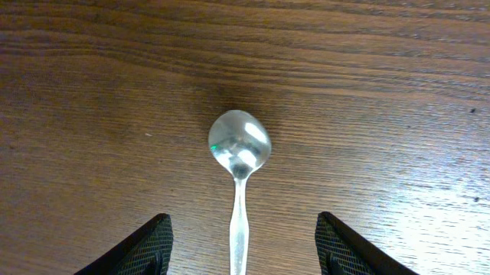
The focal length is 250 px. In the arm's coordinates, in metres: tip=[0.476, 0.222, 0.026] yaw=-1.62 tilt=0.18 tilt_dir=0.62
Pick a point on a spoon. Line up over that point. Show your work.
Spoon: at (240, 145)
Where the gripper would land: (251, 185)
Gap right in the image ≈ -0.003 m
Gap up in the image ≈ 0.025 m
Image right, in the arm's axes = (cos(yaw), sin(yaw)) = (cos(-1.62), sin(-1.62)) = (-0.049, -0.999)
Image up, in the arm's axes = (-sin(yaw), cos(yaw)) = (0.999, -0.049)
Move = gap right × image right + gap up × image up = -0.003 × (-0.049, -0.999) + 0.025 × (0.999, -0.049) = (0.025, 0.002) m
New position = tip + move = (0.476, 0.222) + (0.025, 0.002) = (0.501, 0.224) m
Length of the move = √(0.025² + 0.002²) = 0.025 m
Already lined up (within 0.02 m)? 0.025 ≥ 0.02, so no
